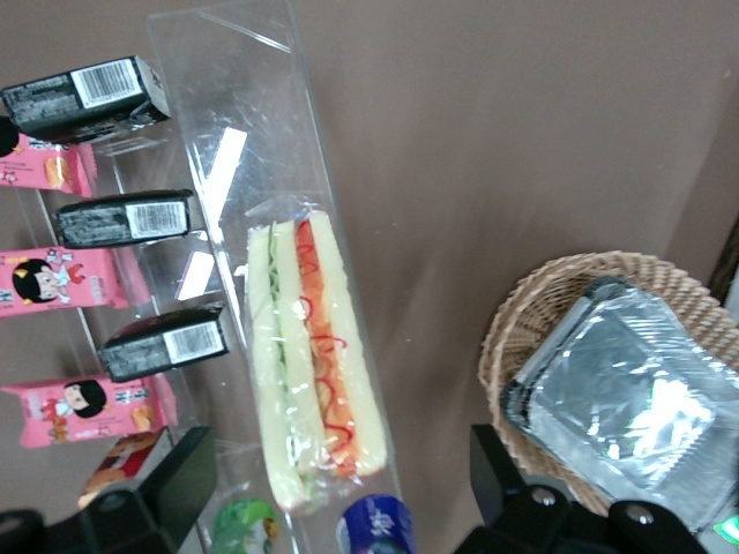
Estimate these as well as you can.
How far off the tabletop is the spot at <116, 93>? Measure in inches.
5.6 inches
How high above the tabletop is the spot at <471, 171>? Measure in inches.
0.0 inches
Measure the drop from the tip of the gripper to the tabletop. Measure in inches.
10.7 inches
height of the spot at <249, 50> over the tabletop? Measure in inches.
5.8 inches
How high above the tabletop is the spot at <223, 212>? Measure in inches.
5.8 inches
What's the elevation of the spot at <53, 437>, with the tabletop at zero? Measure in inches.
2.6 inches
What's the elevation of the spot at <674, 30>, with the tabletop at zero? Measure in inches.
0.0 inches
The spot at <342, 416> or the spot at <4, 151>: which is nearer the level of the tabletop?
the spot at <4, 151>
